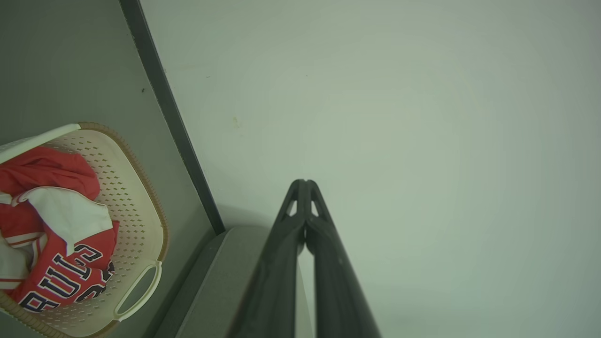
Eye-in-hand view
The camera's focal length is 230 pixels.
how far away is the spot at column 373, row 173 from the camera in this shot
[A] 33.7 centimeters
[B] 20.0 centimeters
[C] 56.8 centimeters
C

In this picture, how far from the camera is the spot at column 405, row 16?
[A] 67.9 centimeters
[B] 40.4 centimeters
B

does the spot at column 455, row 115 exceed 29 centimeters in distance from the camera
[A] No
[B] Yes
B

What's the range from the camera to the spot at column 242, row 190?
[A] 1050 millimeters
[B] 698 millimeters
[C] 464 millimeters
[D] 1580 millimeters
B

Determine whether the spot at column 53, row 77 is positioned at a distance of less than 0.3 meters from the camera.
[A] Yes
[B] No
B

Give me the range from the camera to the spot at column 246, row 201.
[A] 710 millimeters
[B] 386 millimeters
A

